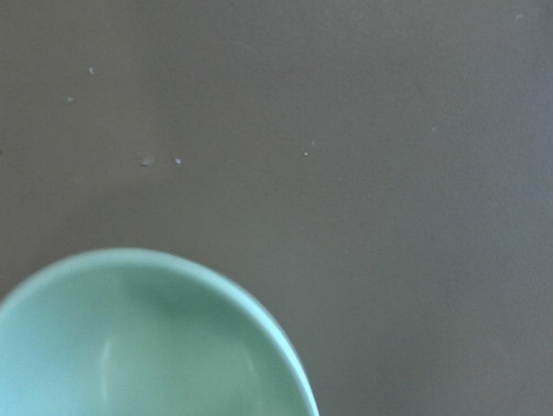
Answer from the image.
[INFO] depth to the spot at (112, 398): 184 millimetres.
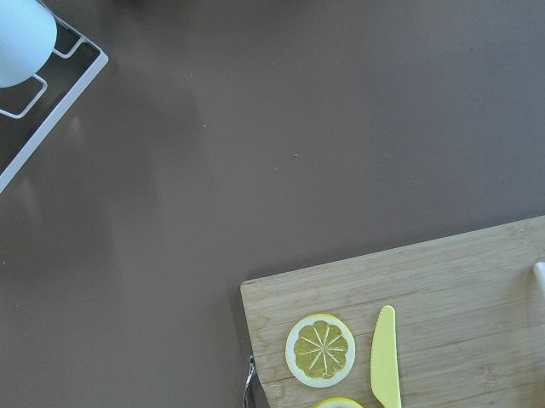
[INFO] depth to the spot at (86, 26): 394 millimetres.
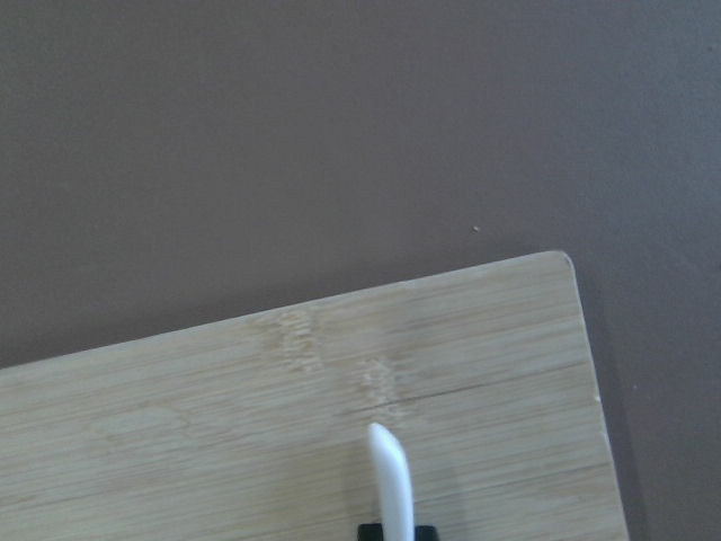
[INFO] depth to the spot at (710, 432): 170 millimetres.
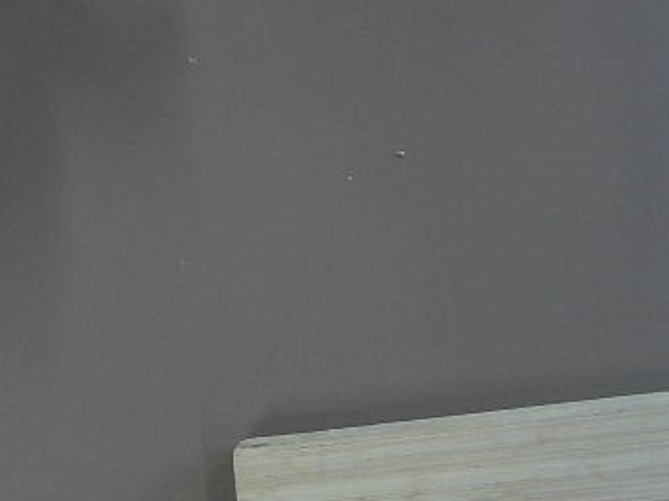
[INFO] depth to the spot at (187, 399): 345 millimetres.
